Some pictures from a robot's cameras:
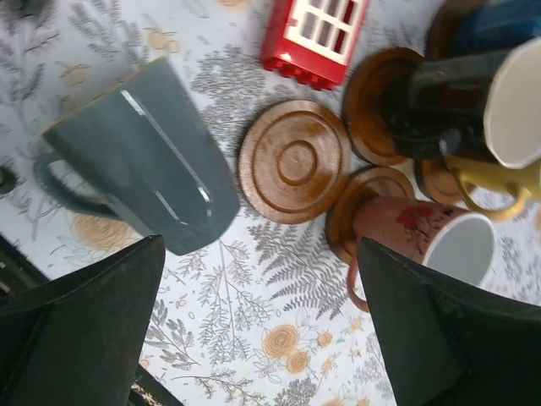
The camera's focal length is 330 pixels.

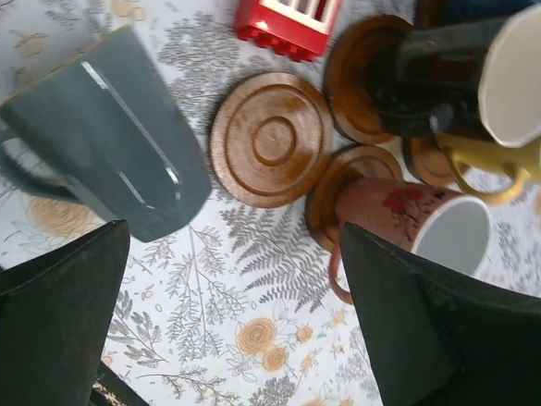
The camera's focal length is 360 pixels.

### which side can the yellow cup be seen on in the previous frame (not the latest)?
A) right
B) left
A

